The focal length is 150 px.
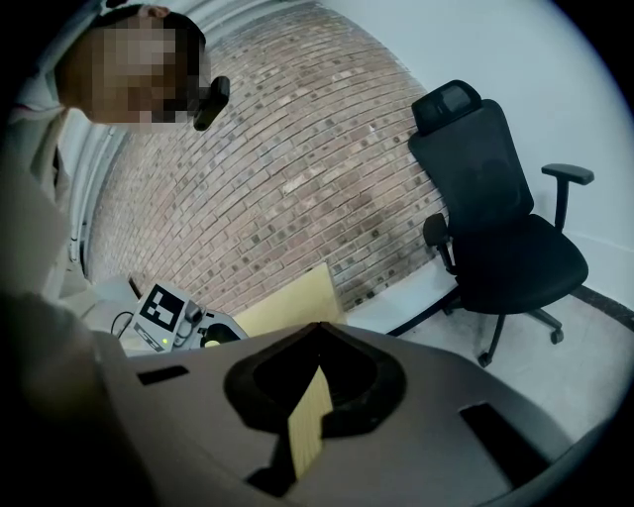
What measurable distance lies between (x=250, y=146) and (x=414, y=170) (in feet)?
2.79

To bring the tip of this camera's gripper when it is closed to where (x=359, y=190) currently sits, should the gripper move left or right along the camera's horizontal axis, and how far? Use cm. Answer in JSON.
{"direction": "right", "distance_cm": 19.9}

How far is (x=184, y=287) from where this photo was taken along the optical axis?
31.39 inches

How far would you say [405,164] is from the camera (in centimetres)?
64.1

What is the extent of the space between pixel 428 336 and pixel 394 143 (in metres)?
1.10

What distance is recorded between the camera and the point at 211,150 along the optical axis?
0.61 m

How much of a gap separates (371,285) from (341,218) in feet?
1.35

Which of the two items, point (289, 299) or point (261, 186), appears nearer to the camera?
point (289, 299)

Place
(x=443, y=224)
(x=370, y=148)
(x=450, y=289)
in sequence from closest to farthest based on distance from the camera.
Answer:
(x=443, y=224) → (x=370, y=148) → (x=450, y=289)

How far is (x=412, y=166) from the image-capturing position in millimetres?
642

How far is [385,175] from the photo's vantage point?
0.66 meters

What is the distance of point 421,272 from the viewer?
76.1 cm

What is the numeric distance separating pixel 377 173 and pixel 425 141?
11.80 inches

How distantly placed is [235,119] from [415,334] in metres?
1.60

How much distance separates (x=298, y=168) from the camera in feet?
2.14

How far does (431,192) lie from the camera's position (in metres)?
0.67

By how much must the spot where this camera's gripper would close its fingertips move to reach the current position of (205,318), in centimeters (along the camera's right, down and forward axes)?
(-18.5, 6.7, 9.4)

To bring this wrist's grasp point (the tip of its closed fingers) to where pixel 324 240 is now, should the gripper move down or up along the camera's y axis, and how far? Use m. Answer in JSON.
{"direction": "up", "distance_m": 0.090}

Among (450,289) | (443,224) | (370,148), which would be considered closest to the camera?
(443,224)

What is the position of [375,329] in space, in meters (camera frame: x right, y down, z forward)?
(0.327, 0.473, 0.763)

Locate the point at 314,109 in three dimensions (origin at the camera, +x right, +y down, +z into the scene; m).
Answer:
(-0.024, -0.684, 0.578)

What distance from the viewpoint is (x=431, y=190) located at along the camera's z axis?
2.188 feet

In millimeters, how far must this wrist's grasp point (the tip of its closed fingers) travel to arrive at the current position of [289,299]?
353

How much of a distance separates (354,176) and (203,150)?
2.730 feet

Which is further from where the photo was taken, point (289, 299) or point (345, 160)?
point (345, 160)

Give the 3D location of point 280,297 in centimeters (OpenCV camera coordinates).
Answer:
(-13.4, 17.5, 49.5)

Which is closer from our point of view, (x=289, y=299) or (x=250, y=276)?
(x=289, y=299)
